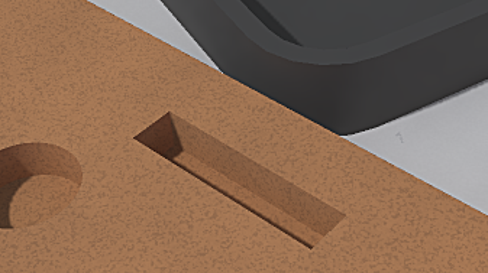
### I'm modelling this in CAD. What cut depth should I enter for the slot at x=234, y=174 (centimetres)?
1.2

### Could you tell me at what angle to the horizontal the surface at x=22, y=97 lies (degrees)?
0

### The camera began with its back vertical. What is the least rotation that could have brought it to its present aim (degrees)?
43

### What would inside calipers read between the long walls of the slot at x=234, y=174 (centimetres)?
1.2

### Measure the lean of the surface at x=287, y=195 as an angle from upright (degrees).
0

